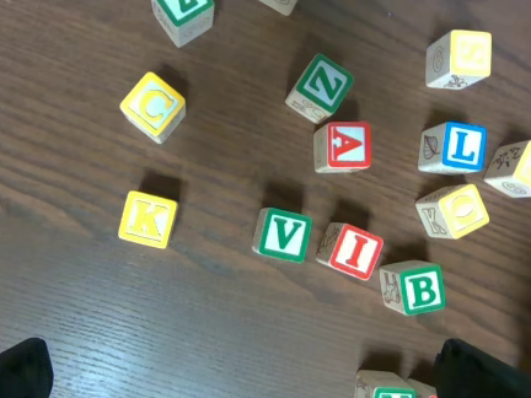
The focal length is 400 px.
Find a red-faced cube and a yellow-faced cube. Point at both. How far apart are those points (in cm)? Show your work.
Red-faced cube: pixel (342, 139), depth ≈ 25.7 cm
Yellow-faced cube: pixel (154, 103), depth ≈ 24.3 cm
Difference across the image ≈ 11.9 cm
Depth difference = 25.7 − 24.3 = 1.4 cm
Total distance = √(difference across the image² + depth difference²) = √(11.9² + 1.4²) = 12.0 cm
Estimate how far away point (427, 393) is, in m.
0.276
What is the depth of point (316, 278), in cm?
28.7
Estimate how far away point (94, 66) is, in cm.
26.7
